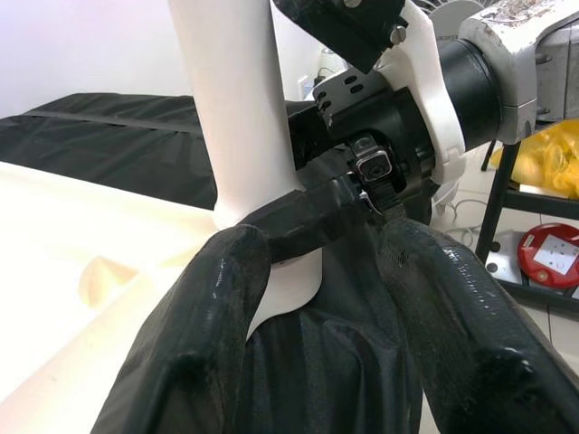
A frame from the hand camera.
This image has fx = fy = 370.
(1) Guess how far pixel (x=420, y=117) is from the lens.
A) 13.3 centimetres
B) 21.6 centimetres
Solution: A
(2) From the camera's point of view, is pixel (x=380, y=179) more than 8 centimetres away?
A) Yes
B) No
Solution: A
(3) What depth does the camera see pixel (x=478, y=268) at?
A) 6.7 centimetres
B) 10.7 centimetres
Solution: A
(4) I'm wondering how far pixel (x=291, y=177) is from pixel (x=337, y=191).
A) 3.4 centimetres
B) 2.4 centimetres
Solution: A
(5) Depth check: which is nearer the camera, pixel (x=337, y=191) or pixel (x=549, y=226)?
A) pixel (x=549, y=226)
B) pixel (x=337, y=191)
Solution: B
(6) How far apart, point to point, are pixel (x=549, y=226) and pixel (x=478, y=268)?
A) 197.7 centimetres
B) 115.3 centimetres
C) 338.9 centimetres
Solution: B
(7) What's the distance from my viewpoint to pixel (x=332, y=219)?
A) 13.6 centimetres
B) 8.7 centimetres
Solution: A
